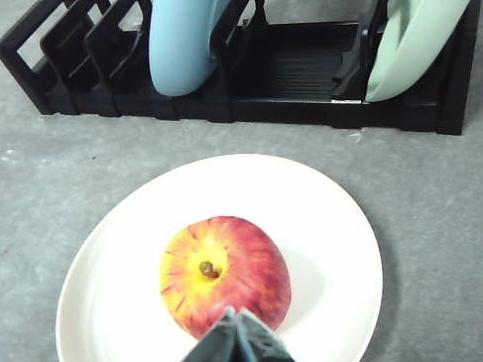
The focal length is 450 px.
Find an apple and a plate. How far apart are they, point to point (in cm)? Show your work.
Apple: at (224, 273), depth ≈ 22.4 cm
Plate: at (120, 288), depth ≈ 30.8 cm
Offset across the image ≈ 7.6 cm
Depth offset = 30.8 - 22.4 = 8.4 cm
Total distance = √(offset across the image² + depth offset²) = √(7.6² + 8.4²) = 11.3 cm
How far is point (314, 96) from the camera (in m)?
0.369
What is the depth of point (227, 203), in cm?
32.7
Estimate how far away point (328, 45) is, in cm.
40.7
